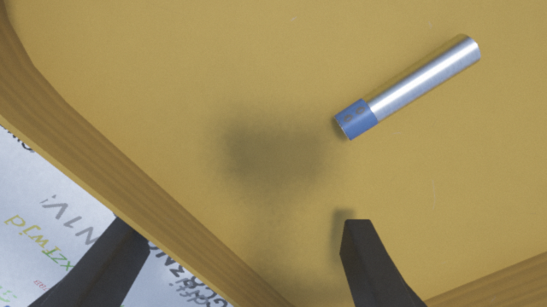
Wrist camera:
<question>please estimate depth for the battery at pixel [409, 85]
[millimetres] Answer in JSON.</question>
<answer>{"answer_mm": 78}</answer>
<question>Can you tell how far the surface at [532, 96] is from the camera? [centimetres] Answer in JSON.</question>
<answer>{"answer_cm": 9.0}</answer>
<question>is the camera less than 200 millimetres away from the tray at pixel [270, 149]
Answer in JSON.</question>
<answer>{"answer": true}</answer>
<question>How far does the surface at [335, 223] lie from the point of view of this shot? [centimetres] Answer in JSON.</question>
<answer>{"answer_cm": 11.4}</answer>
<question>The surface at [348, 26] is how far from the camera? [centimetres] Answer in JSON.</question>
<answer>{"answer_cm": 7.9}</answer>
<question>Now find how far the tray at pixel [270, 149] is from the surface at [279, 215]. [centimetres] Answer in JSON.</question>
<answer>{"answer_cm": 3.2}</answer>
